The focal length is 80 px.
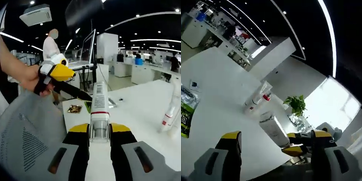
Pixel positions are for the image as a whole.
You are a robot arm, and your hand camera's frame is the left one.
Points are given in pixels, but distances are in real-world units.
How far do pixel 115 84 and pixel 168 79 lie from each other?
2481mm

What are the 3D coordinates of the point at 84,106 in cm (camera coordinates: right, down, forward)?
(-2.9, 8.1, 40.0)

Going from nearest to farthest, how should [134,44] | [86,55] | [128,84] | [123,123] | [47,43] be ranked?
[123,123] < [86,55] < [47,43] < [128,84] < [134,44]

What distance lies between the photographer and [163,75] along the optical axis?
240.9 centimetres

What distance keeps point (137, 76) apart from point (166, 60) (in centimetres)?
327.2

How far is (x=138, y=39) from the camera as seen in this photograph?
391.3 cm

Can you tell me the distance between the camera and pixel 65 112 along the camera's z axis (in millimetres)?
363

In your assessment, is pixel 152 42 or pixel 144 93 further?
pixel 152 42

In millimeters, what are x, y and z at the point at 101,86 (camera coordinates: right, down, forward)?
(22, -8, 163)

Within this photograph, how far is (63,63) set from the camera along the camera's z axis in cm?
23.6

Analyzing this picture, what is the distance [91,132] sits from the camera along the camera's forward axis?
0.10 m

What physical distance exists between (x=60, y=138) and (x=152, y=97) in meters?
0.57

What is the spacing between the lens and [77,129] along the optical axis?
89 millimetres

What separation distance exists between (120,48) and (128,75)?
2447 mm

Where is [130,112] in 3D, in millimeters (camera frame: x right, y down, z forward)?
(183, 101, 330)

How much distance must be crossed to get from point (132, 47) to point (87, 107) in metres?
5.97

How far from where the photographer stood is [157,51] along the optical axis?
352.0 cm

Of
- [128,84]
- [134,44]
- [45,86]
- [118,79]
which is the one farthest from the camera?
[134,44]

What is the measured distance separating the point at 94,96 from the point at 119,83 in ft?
9.67

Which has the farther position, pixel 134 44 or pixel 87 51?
pixel 134 44

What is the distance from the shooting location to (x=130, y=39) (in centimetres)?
432.1

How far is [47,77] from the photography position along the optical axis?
0.17 metres

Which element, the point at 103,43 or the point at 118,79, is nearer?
the point at 118,79
